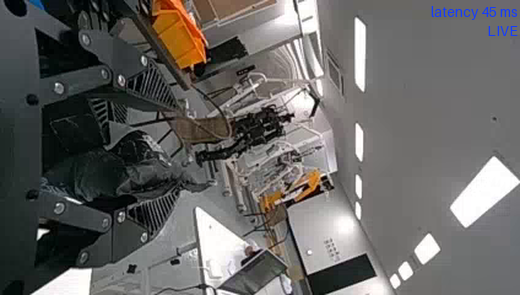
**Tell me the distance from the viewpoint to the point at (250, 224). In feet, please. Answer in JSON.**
{"estimate_ft": 15.8}

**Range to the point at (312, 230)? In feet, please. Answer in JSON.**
{"estimate_ft": 27.9}

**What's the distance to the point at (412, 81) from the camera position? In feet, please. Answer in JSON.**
{"estimate_ft": 10.1}

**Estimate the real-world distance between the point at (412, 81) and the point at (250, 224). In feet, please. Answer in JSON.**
{"estimate_ft": 11.1}

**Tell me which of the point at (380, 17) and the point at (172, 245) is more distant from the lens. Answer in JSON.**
{"estimate": "point at (380, 17)"}

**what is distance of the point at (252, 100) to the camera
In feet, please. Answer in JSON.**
{"estimate_ft": 14.8}

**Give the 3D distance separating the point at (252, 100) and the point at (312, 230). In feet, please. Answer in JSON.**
{"estimate_ft": 18.3}

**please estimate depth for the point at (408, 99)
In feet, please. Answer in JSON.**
{"estimate_ft": 10.8}

